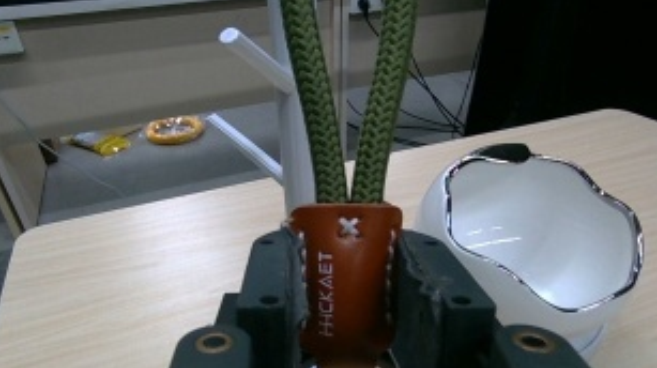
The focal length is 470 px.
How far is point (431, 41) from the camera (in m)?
1.751
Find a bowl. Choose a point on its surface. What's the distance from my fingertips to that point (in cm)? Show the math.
Where the fingertips would meet: at (347, 266), depth: about 11.4 cm
Bowl: at (540, 236), depth: about 34.3 cm
Ahead = object depth - fingertip depth = 34.3 - 11.4 = 22.9 cm
Right of the fingertips: about 16.2 cm
Down from the fingertips: about -0.7 cm
Distance = sqrt(ahead^2 + right^2 + down^2) = sqrt(22.9^2 + 16.2^2 + (-0.7)^2) = 28.1 cm
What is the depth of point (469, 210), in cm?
33.8
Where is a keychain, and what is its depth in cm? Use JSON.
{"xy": [345, 285], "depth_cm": 9.5}
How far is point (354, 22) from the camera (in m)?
1.581
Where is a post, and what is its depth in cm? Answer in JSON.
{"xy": [287, 108], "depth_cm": 20.6}
